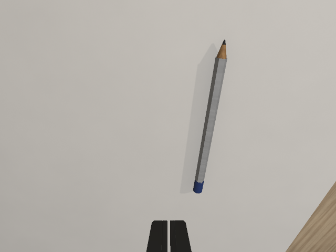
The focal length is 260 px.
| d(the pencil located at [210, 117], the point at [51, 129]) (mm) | 121 |
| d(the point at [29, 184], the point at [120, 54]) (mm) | 144 |
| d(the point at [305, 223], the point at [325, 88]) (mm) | 127 |
